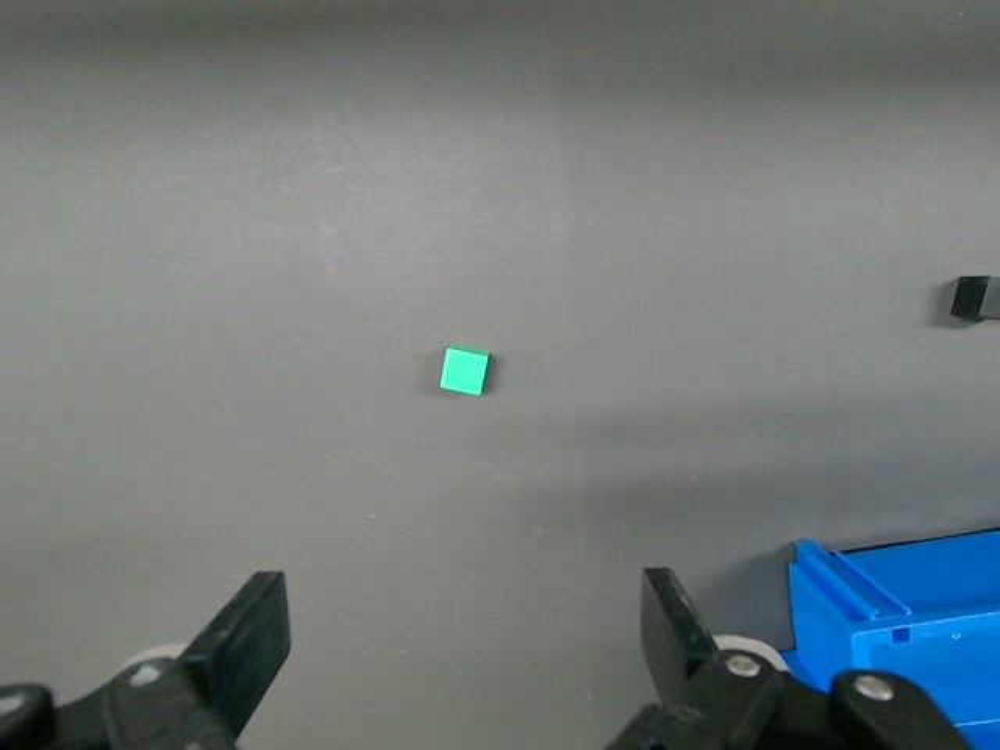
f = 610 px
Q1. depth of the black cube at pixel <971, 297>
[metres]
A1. It's 0.534 m away.

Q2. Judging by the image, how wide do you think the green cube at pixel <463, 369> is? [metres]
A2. About 0.039 m across.

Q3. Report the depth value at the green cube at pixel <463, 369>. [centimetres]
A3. 52.8 cm from the camera.

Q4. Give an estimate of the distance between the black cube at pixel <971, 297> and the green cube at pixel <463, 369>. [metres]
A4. About 0.456 m, straight-line.

